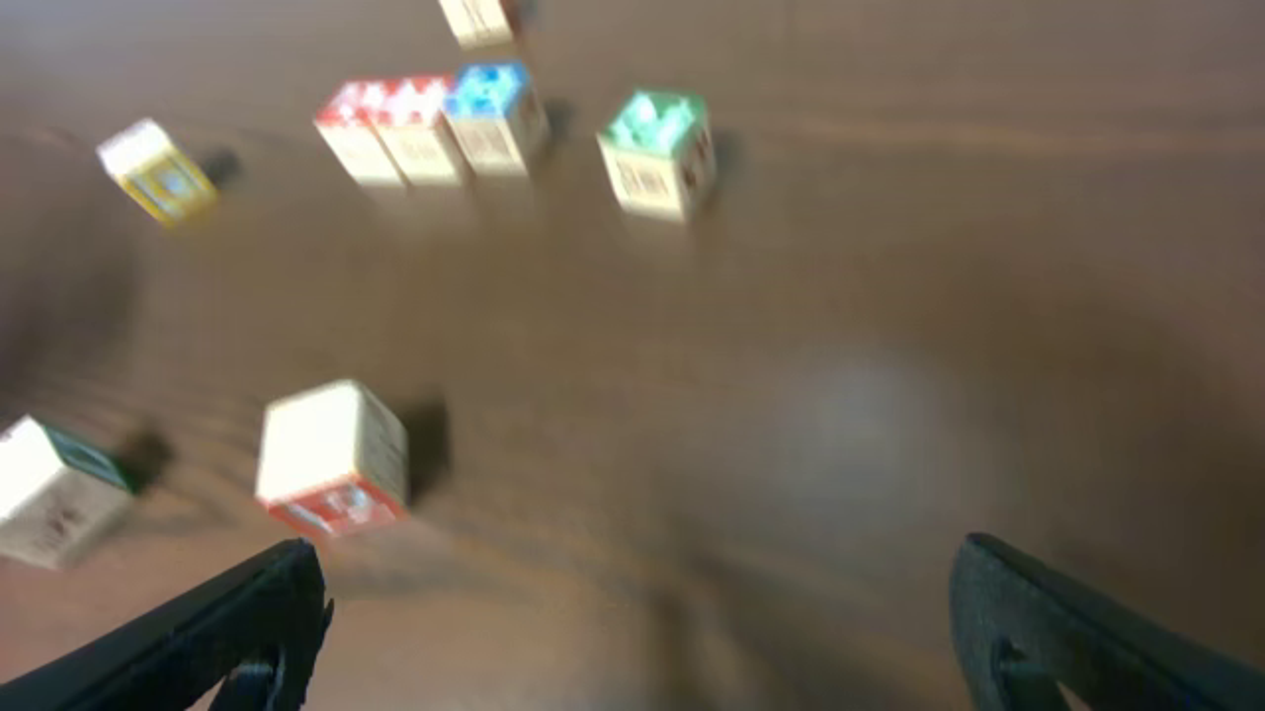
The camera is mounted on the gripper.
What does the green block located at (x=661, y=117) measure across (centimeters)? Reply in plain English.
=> A gripper closing on the green block located at (x=661, y=117) needs an opening of about 3.0 centimetres.
